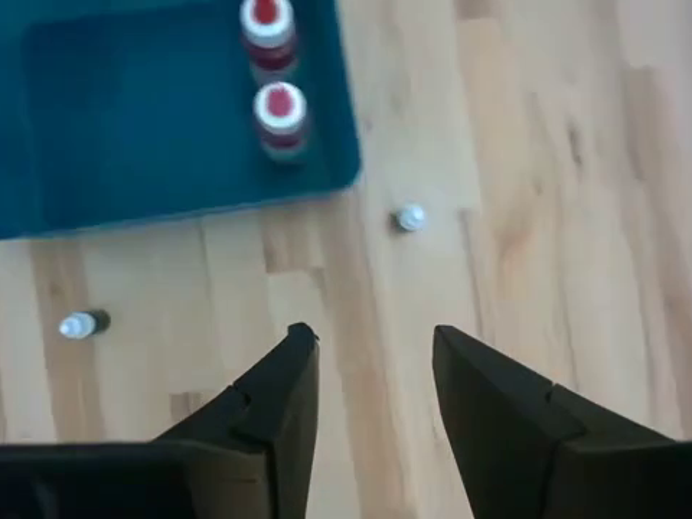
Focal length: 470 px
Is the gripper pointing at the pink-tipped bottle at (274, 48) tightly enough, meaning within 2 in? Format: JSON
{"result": false}
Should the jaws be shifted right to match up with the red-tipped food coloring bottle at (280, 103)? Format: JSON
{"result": false}
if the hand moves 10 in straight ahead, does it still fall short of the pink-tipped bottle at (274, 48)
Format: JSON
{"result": false}
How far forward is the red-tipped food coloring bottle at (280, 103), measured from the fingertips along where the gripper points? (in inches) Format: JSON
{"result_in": 7.1}
